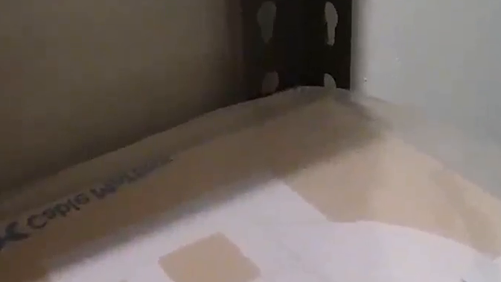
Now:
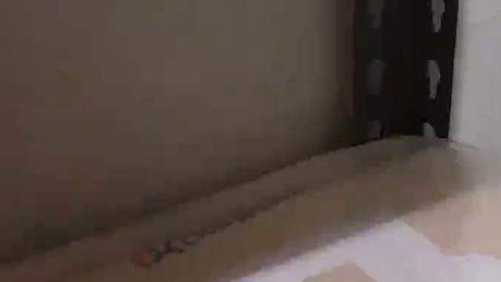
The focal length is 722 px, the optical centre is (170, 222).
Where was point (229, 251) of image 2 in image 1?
[77, 229]
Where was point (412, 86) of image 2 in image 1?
[308, 32]
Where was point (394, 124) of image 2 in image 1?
[291, 76]
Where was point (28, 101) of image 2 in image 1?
out of view
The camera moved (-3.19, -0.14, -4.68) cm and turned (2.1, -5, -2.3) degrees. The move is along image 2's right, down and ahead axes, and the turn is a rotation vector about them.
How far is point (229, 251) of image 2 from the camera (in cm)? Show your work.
Match in image 1: (77, 229)
Lens distortion: small
With the camera's turn undone = (77, 229) rotated by (-2.1, 5, 2.3) degrees = (140, 253)
Shift in x = 140 − 229 = -89 px
Pixels from centre = 140 − 170 = -30 px
Depth = (focal length × move right − pixels from centre × move ahead) / shift = (722 × (-3.19) − (-30) × (-4.68)) / (-89) = (-2303.18 − 140.4) / (-89) = -2443.58 / (-89) = 27.5 cm
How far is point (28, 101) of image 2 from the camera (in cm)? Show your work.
Match in image 1: out of view, so can't triangulate
Depth ≈ 33.3 cm
